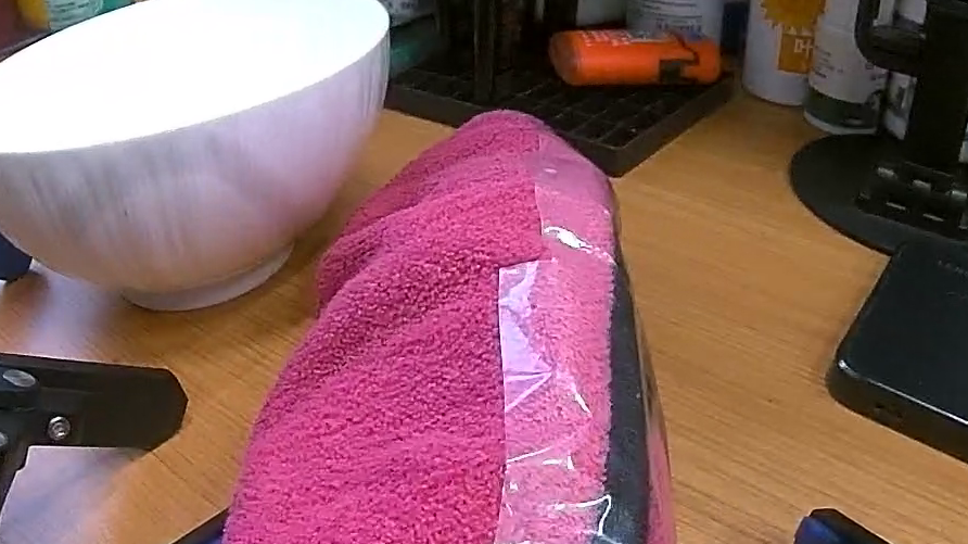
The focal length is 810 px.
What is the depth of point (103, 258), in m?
0.171
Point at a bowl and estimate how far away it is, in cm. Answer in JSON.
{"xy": [163, 147], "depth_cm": 15.1}
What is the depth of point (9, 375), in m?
0.131
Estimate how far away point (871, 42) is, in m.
0.217
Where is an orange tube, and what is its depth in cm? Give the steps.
Location: (602, 54)
Opposite edges: (549, 57), (720, 57)
Apparent span = 720 − 549 = 171 px
True span ≈ 6.5 cm
Distance from the camera = focal length × true span / apparent span = 810 × 6.5 / 171 = 30.8 cm
